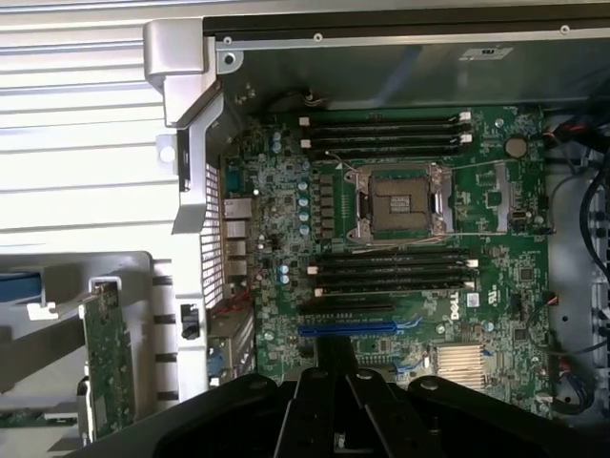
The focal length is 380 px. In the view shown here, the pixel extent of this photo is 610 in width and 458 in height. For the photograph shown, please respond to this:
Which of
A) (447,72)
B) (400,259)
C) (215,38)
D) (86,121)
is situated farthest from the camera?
(86,121)

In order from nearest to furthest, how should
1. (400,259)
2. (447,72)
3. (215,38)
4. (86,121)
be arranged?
(215,38)
(447,72)
(400,259)
(86,121)

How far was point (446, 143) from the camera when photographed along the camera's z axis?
1.147ft

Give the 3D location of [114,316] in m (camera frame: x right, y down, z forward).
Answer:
(-0.170, 0.074, 0.334)

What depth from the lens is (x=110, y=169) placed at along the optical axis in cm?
37.8

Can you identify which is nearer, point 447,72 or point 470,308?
point 447,72

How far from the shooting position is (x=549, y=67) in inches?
10.64

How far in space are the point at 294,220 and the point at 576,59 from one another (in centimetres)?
24.5

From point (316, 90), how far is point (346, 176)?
84 mm

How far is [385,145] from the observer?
1.154 feet

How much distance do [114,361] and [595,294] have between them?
18.10 inches

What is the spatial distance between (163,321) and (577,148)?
0.447m

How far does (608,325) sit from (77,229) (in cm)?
53.4

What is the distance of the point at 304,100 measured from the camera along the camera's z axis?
12.85 inches

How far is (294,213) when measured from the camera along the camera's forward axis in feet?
1.165

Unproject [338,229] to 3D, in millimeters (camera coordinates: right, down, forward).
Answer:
(33, -4, 355)

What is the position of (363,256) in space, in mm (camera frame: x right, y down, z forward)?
(56, 21, 353)

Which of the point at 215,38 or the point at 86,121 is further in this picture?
the point at 86,121

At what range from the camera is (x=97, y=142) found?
377 millimetres

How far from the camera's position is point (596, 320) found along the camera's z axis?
367 millimetres

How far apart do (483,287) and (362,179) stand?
155 millimetres

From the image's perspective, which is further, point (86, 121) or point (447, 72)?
point (86, 121)

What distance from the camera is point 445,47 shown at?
23.1 centimetres
